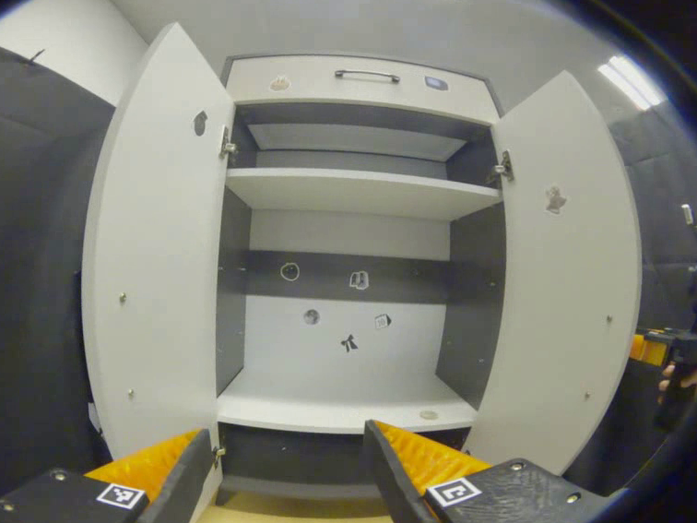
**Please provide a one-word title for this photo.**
Cupboard

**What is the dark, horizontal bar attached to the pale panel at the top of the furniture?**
It is a handle.

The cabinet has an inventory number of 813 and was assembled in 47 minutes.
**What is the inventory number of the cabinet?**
The inventory number of the cabinet is 813.

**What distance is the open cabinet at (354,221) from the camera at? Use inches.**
Depth: 28.4 in.

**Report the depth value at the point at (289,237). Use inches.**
27.8 in.

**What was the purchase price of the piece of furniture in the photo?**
The purchase price cannot be determined from the photo.

